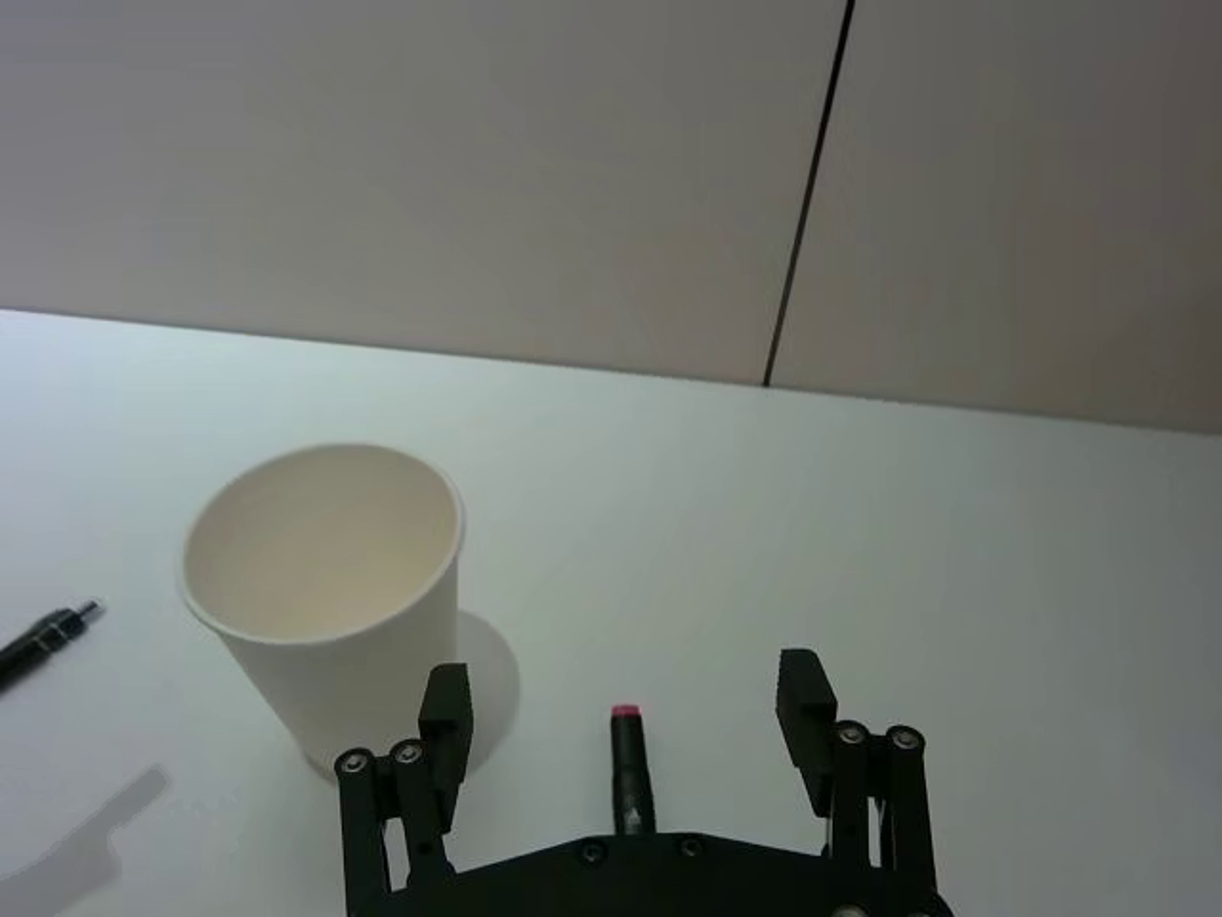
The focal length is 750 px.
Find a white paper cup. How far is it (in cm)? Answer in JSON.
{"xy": [319, 564], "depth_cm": 29.2}
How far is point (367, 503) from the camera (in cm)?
28.7
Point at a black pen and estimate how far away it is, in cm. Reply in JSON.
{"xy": [62, 625], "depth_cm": 33.7}
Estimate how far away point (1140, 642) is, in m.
0.38
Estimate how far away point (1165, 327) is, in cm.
43.5
